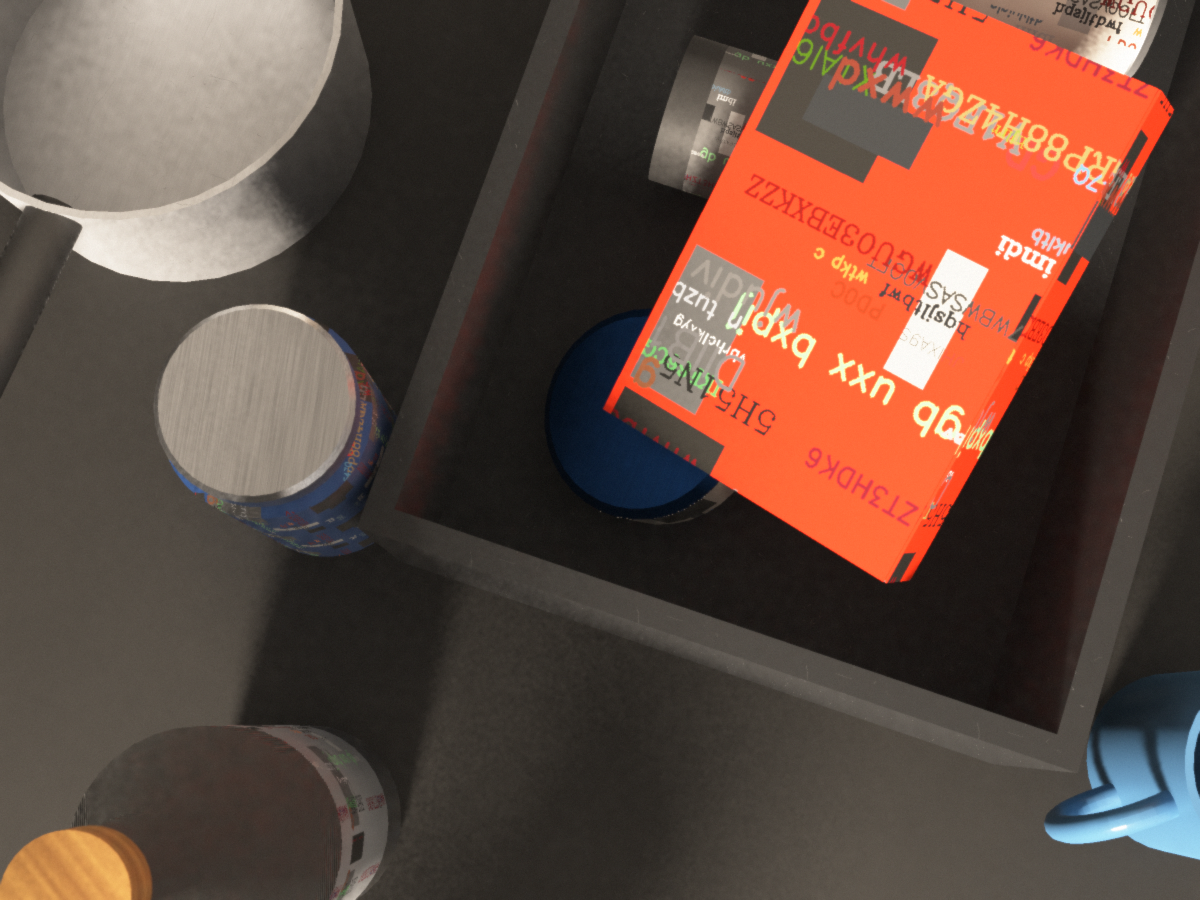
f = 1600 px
How far do you reckon the jar at 275,425 is from the book at 884,266? Answer in centimetres. Format: JSON
Answer: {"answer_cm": 21.6}
Need depth of the spot at pixel 692,194 from the camera. Answer in centimetres. Format: JSON
Answer: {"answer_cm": 69.9}
Next, the distance between the spot at pixel 34,15 and the mug at 1141,766. Answer in centimetres. Format: JSON
Answer: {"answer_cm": 56.1}
How far from the camera would you say the jar at 275,425 is? Answer in centimetres. Format: JSON
Answer: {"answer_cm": 53.0}
distance the spot at pixel 802,664 and the spot at pixel 1059,354
Answer in centimetres. Format: JSON
Answer: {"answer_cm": 22.0}
i need the depth for the spot at pixel 34,15
Answer in centimetres. Format: JSON
Answer: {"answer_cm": 71.3}
Please tell me the depth of the mug at 1141,766 as seen from the camera. Answer in centimetres. Format: JSON
Answer: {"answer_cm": 59.3}
Tell me the depth offset from the book at 884,266 to the spot at pixel 1024,398. Answer in centimetres. Format: JSON
Answer: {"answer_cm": 12.3}
